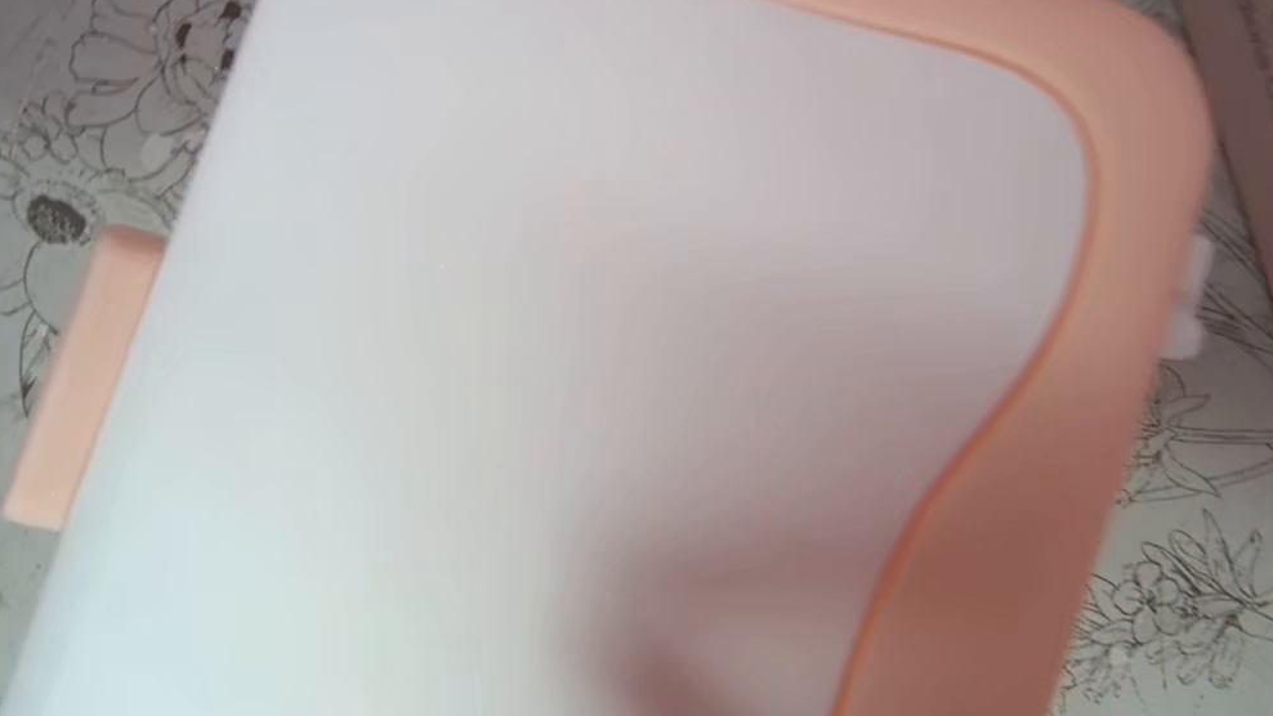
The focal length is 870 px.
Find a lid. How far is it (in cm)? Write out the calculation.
Pixel: (523, 365)
Edge pixels: (42, 402), (1046, 715)
Apparent size = √((1046 - 42)² + (715 - 402)²) = 1052 px
True size ≈ 16.1 cm
Depth = focal length · true size / apparent size = 870 · 16.1 / 1052 = 13.3 cm
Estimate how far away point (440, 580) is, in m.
0.130
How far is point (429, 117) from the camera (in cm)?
13.7
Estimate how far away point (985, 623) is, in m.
0.123
